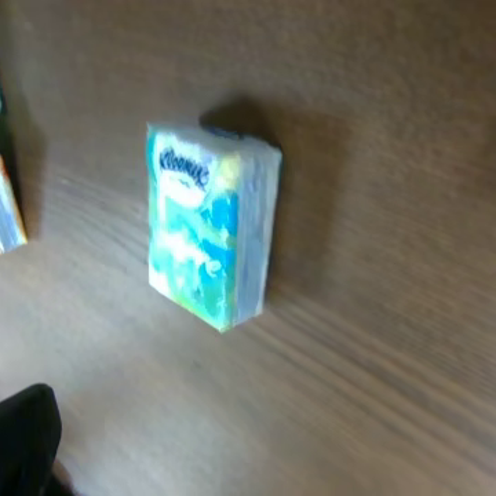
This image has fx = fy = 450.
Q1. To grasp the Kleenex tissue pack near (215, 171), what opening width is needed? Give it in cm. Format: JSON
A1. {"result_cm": 5.0}

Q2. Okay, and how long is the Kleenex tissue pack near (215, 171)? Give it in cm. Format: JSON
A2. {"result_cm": 7.3}

